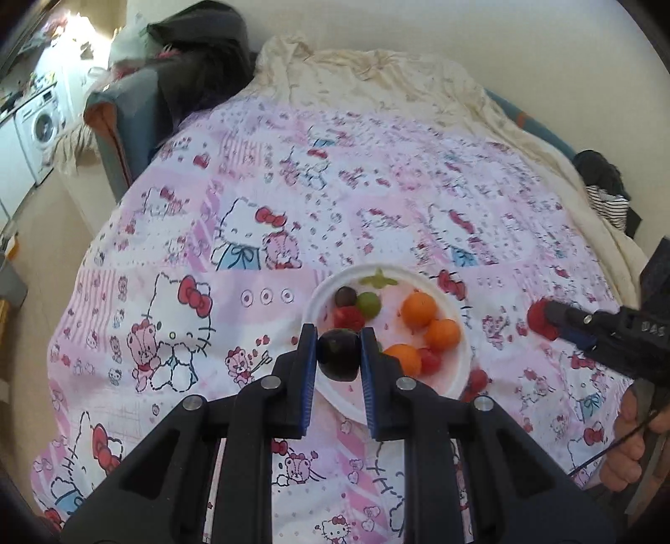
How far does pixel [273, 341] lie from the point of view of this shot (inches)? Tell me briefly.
Estimated at 9.8 inches.
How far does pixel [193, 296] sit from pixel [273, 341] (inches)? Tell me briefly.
3.8 inches
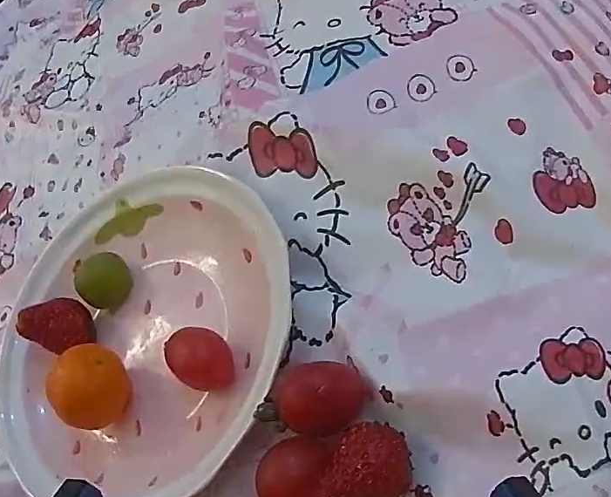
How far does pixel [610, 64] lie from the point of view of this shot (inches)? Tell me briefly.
Estimated at 8.3 inches.
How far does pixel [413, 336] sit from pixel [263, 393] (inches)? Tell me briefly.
2.5 inches
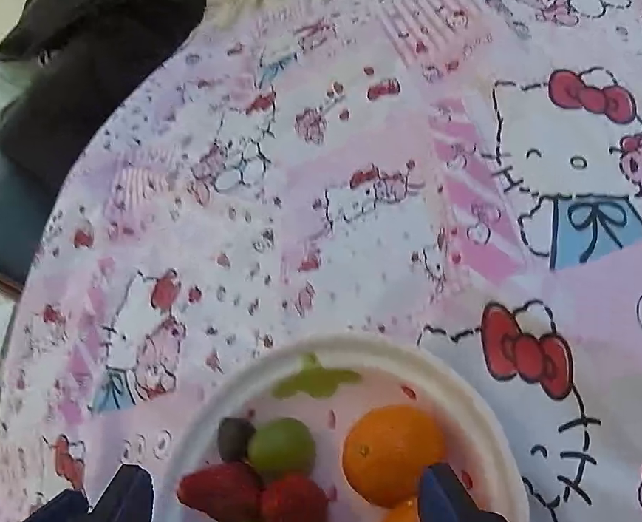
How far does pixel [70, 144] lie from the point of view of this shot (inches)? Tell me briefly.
Estimated at 24.2 inches.
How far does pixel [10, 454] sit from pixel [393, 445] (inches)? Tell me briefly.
15.5 inches
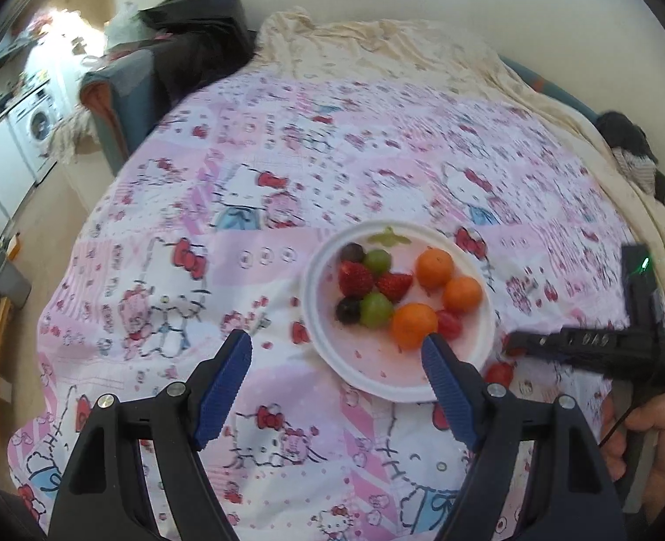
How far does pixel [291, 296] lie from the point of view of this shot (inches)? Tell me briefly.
Estimated at 9.9 inches.
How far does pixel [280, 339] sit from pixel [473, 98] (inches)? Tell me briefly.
39.6 inches
